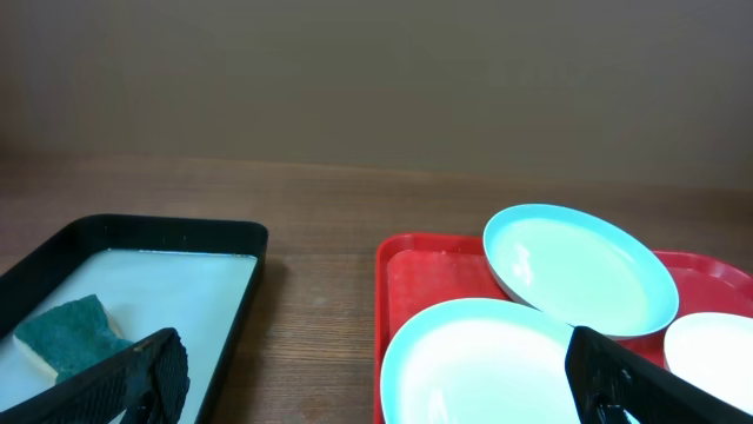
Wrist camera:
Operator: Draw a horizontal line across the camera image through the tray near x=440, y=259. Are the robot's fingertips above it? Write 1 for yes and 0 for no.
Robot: 0.
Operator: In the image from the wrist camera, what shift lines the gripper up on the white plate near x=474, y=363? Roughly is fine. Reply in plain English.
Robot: 8cm right and 16cm down to line up with the white plate near x=474, y=363.
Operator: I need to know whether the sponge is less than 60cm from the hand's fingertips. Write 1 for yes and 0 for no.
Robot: 1
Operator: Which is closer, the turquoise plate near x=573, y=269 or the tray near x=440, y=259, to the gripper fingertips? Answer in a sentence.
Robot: It would be the tray.
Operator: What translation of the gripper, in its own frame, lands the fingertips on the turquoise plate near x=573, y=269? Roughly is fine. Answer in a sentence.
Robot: The fingertips will meet the turquoise plate near x=573, y=269 after a gripper-frame move of 21cm right, 16cm down and 27cm forward.
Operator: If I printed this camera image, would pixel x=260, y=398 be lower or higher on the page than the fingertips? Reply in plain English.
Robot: In the camera image, pixel x=260, y=398 appears lower than the fingertips.
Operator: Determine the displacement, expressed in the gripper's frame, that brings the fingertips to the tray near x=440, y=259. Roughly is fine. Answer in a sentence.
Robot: The fingertips will meet the tray near x=440, y=259 after a gripper-frame move of 7cm right, 15cm down and 28cm forward.
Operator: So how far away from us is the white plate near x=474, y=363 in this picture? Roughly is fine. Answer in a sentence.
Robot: It's 30cm away.
